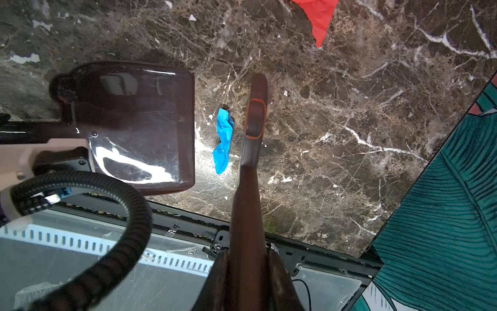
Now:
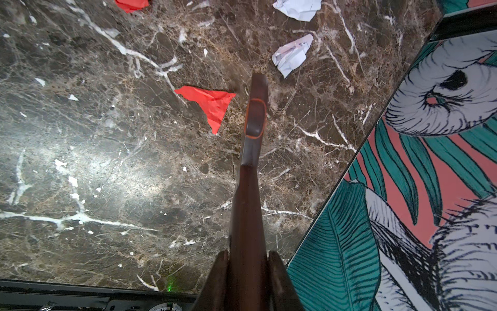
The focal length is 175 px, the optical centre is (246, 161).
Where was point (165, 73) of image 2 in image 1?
out of view
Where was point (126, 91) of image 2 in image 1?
[235, 4]
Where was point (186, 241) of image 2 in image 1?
[284, 178]
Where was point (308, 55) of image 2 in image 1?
out of view
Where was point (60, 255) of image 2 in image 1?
[182, 182]
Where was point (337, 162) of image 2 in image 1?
[471, 78]
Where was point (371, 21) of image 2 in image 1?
out of view
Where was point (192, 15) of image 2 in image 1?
out of view
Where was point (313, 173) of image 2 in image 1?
[434, 96]
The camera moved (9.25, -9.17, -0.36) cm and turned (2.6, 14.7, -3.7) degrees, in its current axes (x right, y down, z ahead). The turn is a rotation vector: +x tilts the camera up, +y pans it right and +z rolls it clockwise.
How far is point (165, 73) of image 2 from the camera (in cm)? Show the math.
In image 1: out of view, so can't triangulate
Estimated depth ≈ 22.5 cm
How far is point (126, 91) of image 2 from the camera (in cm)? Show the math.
In image 1: (235, 4)
Lens distortion: small, but non-square pixels can throw off triangulation
Estimated depth ≈ 21.7 cm
